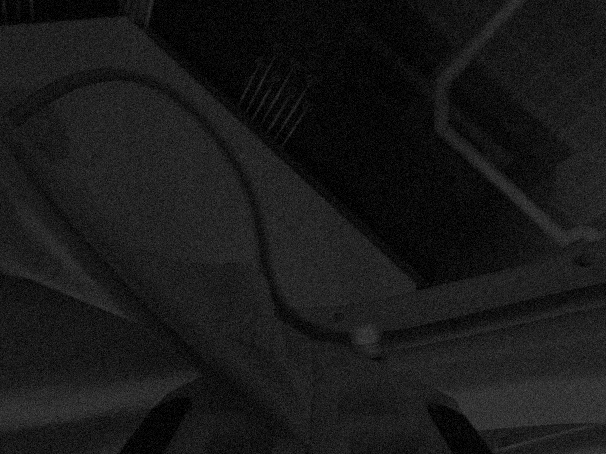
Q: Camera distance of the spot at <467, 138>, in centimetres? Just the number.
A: 51.0
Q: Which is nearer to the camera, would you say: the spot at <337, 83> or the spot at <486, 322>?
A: spot at <486, 322>
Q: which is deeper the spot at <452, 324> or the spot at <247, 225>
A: spot at <247, 225>
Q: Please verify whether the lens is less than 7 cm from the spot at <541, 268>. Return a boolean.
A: False
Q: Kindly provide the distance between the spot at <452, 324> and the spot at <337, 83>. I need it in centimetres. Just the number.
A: 50.0
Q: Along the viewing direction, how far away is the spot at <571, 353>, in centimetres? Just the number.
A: 11.4
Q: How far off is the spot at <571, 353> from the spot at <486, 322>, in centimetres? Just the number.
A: 2.5
